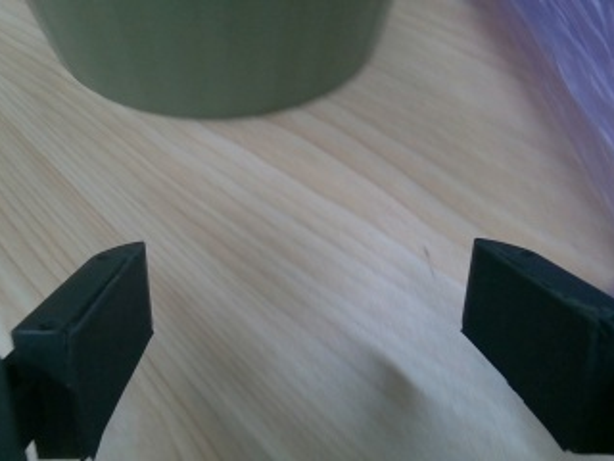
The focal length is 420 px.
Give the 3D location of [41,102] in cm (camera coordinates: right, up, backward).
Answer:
(-11.0, 5.3, -16.3)

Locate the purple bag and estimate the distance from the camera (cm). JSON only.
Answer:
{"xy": [603, 87], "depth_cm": 20.6}

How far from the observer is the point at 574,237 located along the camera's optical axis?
0.510 ft

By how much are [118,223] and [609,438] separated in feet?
0.442

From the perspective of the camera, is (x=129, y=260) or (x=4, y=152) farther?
(x=4, y=152)

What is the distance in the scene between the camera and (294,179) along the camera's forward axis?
0.509 feet

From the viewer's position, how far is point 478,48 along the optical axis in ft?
0.701

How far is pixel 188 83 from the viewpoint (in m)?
0.152

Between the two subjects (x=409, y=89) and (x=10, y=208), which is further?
(x=409, y=89)

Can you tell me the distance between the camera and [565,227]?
15.7 centimetres

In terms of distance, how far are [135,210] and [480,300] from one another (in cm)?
11.0

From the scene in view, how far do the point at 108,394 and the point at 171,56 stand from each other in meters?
0.116

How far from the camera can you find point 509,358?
0.084 meters

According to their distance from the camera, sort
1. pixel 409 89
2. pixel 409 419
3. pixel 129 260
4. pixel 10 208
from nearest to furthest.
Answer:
pixel 129 260, pixel 409 419, pixel 10 208, pixel 409 89

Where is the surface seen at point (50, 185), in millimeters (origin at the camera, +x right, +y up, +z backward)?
(-92, 16, -141)

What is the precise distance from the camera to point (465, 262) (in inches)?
5.69

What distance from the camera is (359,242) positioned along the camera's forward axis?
14.4 cm

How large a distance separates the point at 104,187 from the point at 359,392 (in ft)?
0.359
